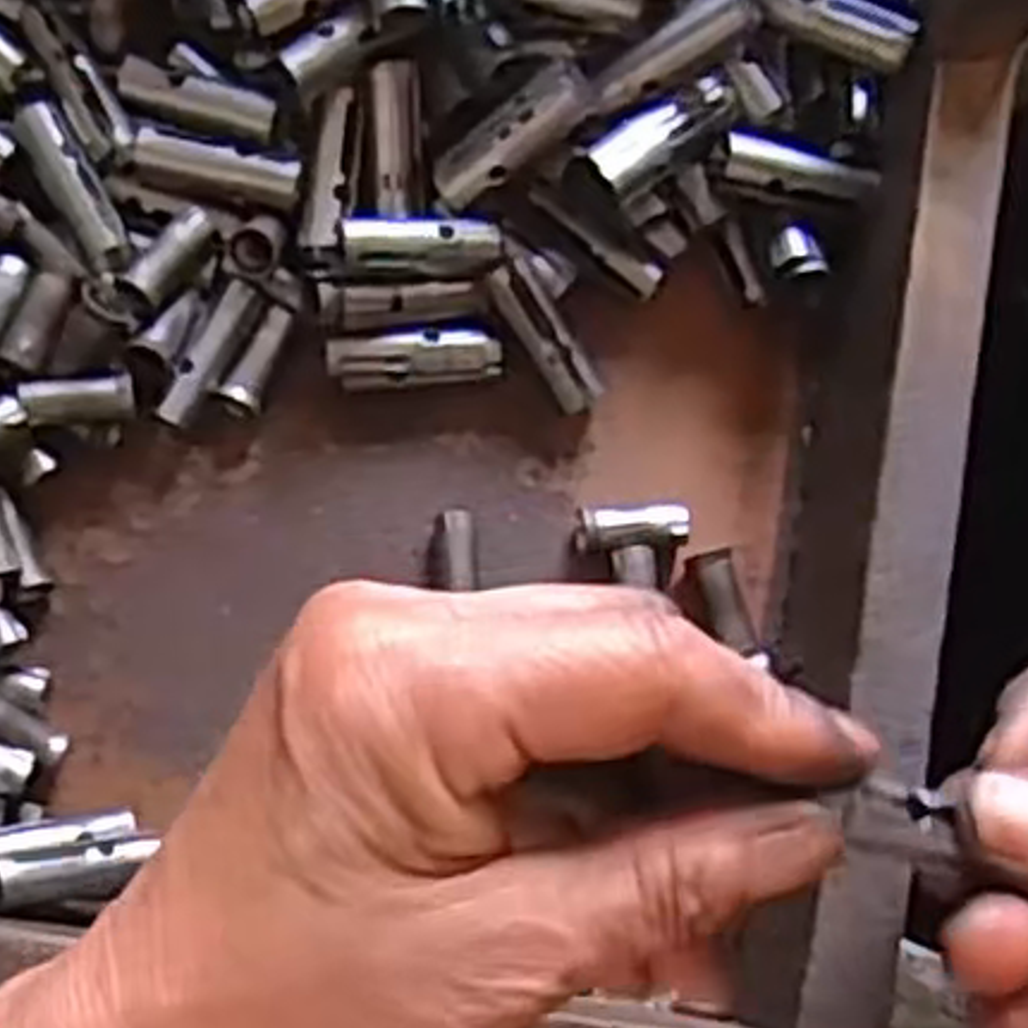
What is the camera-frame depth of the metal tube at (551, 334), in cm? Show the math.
Edge pixels: (501, 263), (589, 413)
True size across the view ≈ 3.9 cm
Size in pixels = √((589 - 501)² + (413 - 263)²) = 174 px
Focal length ≈ 1550 px
Distance from the camera = focal length · true size / size in pixels = 1550 · 3.9 / 174 = 34.7 cm
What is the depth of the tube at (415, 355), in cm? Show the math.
Edge pixels: (325, 366), (503, 351)
True size across the view ≈ 4.0 cm
Size in pixels = √((503 - 325)² + (366 - 351)²) = 179 px
Distance from the camera = focal length · true size / size in pixels = 1550 · 4.0 / 179 = 34.6 cm
